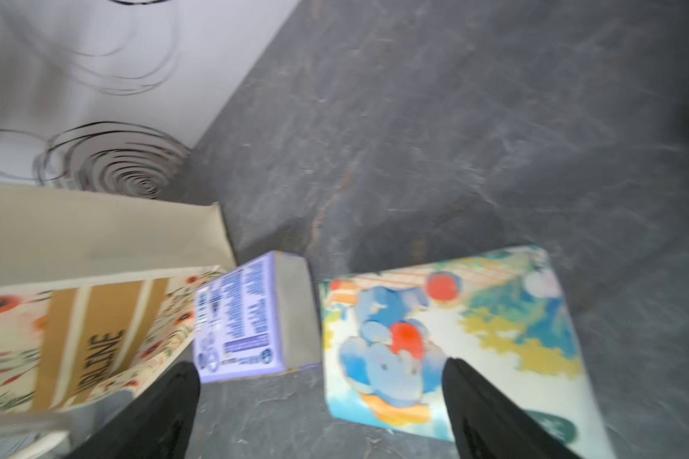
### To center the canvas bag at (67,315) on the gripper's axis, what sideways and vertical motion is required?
It's 0.242 meters left and 0.095 meters down.

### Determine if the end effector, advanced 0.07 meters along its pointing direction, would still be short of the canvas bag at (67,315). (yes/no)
Yes.

